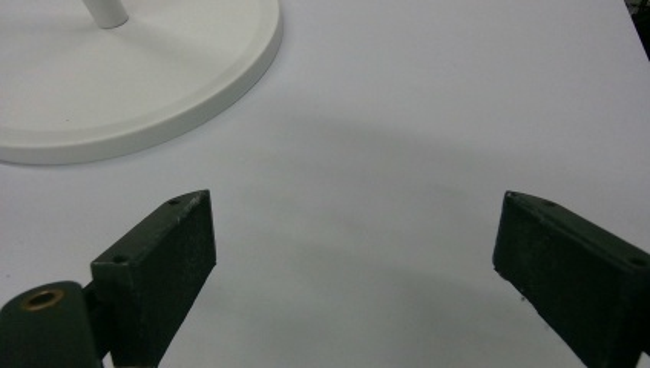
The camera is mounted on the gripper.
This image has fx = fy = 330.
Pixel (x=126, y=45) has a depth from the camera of 0.189 metres.
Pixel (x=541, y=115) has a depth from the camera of 0.169 metres.
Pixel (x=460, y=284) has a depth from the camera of 0.121 metres.
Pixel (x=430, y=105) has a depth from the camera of 0.173 metres.
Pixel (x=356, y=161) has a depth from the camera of 0.152 metres.
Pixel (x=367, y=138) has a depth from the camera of 0.160 metres.
